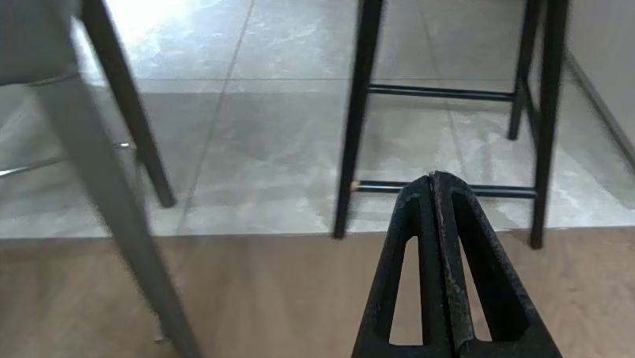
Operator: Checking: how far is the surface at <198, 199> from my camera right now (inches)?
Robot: approx. 44.9 in
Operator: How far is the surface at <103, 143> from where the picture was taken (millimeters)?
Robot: approx. 528 mm
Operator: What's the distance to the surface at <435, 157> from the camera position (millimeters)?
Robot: approx. 1210 mm
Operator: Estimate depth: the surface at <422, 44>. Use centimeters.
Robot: approx. 165.2 cm
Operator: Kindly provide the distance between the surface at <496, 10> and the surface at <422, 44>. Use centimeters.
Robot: approx. 40.0 cm
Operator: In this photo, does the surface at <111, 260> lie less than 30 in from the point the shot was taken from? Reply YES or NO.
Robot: NO
